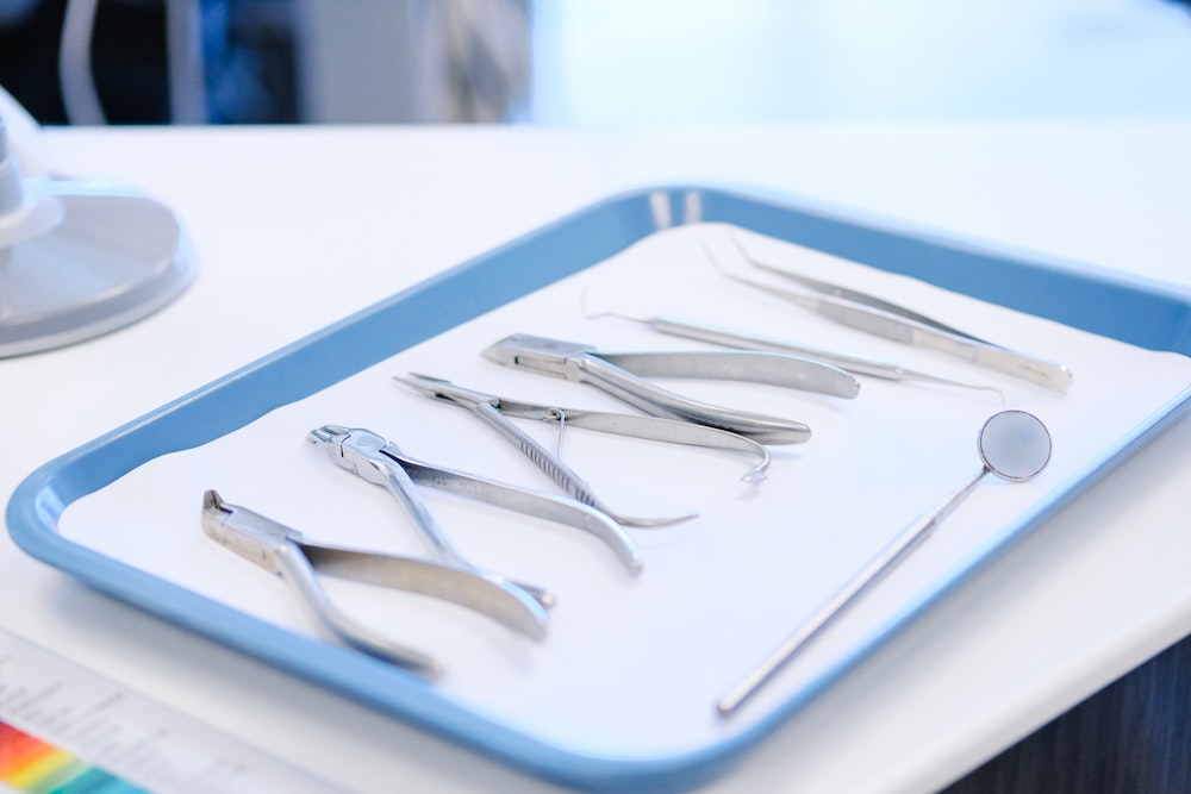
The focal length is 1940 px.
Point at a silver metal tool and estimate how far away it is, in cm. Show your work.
Pixel: (789, 347)
Endpoints: (588, 314), (1003, 397)
Apparent size = √((1003 − 588)² + (397 − 314)²) = 423 px
Physical size ≈ 15.1 cm
Distance = focal length × physical size / apparent size = 1940 × 15.1 / 423 = 69.3 cm
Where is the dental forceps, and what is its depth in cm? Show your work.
Pixel: (680, 366)
Endpoints: (484, 351), (855, 394)
Apparent size = √((855 − 484)² + (394 − 351)²) = 373 px
Physical size ≈ 12.9 cm
Distance = focal length × physical size / apparent size = 1940 × 12.9 / 373 = 67.1 cm
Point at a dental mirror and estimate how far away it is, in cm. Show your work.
Pixel: (997, 454)
Endpoints: (718, 711), (1040, 420)
Apparent size = √((1040 − 718)² + (711 − 420)²) = 434 px
Physical size ≈ 13.5 cm
Distance = focal length × physical size / apparent size = 1940 × 13.5 / 434 = 60.3 cm
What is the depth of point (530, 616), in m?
0.54
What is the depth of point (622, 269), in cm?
77.5
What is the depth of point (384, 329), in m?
0.72
